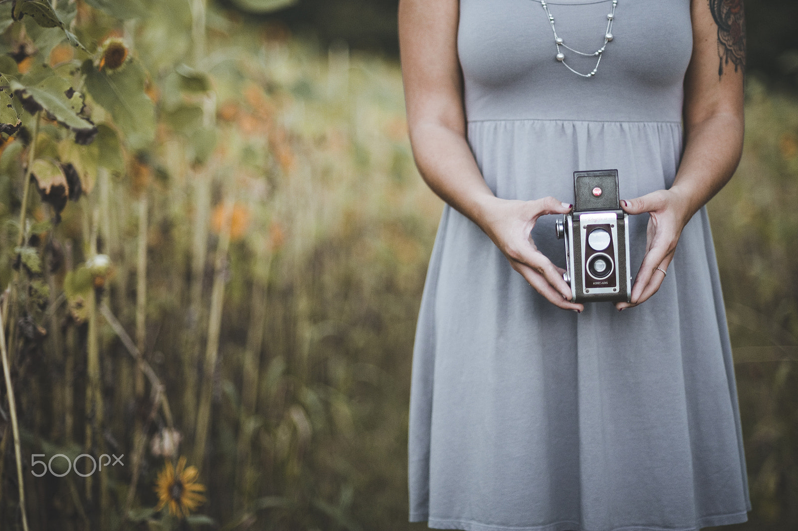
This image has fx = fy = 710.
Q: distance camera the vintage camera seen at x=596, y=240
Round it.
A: It's roughly 94 centimetres from the lens.
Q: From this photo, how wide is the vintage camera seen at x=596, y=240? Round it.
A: Around 9 centimetres, I'd say.
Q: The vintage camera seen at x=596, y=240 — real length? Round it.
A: 17 centimetres, roughly.
